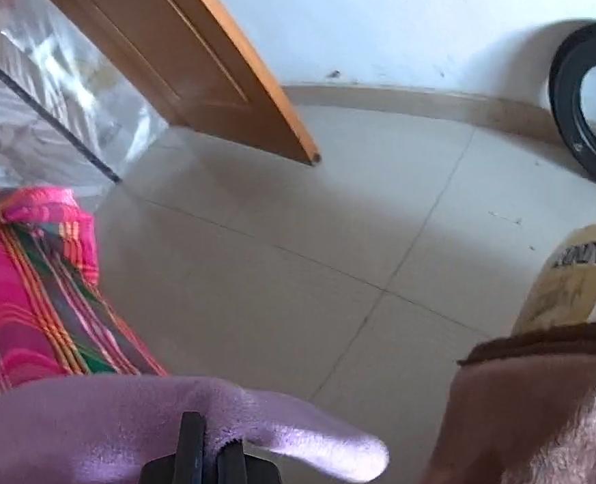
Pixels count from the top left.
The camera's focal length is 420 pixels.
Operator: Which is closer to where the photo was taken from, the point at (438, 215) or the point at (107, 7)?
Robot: the point at (438, 215)
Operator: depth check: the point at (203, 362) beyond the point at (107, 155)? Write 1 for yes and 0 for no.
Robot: 0
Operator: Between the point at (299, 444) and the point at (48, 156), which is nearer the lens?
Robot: the point at (299, 444)
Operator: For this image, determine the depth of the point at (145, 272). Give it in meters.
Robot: 1.34 metres
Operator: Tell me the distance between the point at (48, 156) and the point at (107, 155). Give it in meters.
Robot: 0.29 metres
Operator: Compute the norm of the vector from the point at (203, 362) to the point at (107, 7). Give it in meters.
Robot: 1.23 metres
